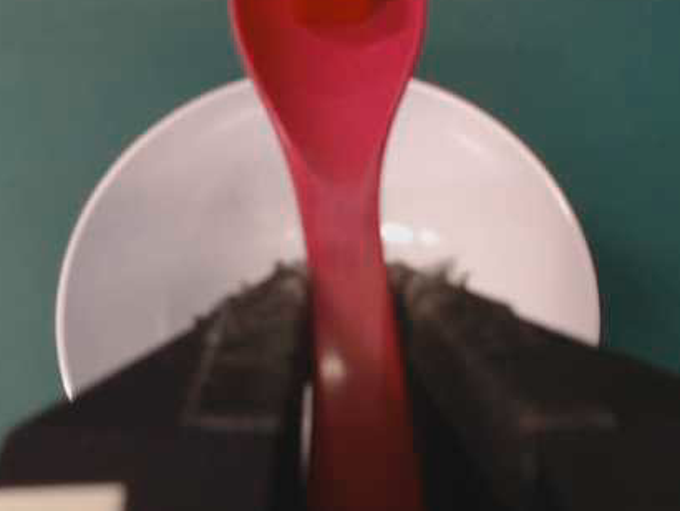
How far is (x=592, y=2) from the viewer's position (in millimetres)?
429

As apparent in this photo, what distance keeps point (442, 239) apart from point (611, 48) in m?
0.118

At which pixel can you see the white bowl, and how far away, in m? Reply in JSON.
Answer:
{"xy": [163, 224], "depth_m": 0.343}

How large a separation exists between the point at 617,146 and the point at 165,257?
17.2 centimetres

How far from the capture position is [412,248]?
1.201ft

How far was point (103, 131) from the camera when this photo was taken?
16.07 inches

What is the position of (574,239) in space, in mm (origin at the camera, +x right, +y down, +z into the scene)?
(67, -4, 312)

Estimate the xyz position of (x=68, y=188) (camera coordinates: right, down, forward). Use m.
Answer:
(-0.101, -0.025, 0.398)

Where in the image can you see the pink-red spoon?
(335,92)

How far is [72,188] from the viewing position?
0.398 m

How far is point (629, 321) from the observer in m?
0.373

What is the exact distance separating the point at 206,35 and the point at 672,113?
180 millimetres

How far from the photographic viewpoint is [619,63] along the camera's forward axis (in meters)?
0.417

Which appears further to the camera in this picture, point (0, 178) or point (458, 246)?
point (0, 178)

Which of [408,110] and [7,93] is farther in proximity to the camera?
[7,93]

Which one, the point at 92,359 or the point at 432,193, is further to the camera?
the point at 432,193

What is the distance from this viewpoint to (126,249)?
0.332m

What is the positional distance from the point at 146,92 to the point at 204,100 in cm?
9.3

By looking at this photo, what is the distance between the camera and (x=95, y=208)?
0.318 m
